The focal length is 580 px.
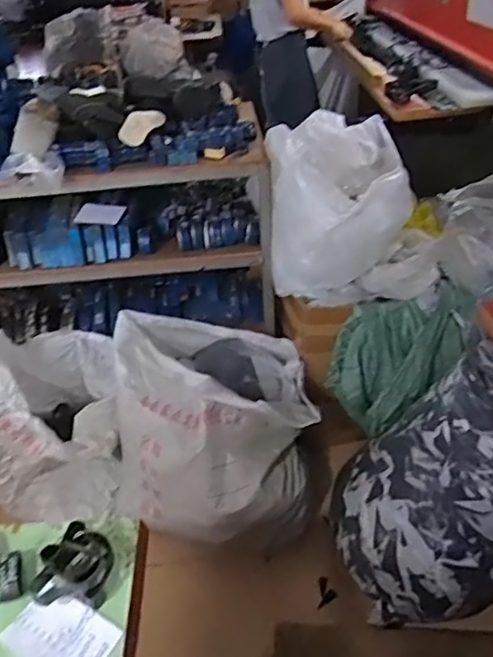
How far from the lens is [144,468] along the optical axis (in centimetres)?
163.6

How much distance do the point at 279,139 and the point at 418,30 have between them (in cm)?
95.7

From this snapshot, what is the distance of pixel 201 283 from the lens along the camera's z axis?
1907 mm

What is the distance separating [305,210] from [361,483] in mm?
750

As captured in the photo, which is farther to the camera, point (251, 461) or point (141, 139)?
point (251, 461)

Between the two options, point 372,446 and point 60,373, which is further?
point 60,373

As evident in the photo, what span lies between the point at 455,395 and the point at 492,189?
19.74 inches

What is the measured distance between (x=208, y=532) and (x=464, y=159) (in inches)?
54.08

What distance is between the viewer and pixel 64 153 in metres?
1.509

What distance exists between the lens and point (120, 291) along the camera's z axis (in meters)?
1.904

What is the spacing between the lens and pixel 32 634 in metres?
0.850

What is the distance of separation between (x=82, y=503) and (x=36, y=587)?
97.8 centimetres

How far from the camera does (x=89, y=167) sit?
4.936ft

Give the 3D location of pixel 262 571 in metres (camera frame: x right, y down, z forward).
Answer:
(0.042, 0.665, 1.632)

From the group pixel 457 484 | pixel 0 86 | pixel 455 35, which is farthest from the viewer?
pixel 455 35

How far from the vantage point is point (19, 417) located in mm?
1585

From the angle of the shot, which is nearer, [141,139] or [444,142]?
[141,139]

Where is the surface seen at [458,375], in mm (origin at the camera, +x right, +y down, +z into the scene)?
(527, 115, 1461)

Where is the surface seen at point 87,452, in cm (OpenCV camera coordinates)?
(-47.9, 37.1, 174.5)

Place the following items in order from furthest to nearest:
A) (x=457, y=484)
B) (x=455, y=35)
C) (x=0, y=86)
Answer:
(x=455, y=35), (x=0, y=86), (x=457, y=484)

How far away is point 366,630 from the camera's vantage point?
1.473 metres

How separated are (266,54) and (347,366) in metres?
1.405

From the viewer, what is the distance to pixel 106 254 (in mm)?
1686
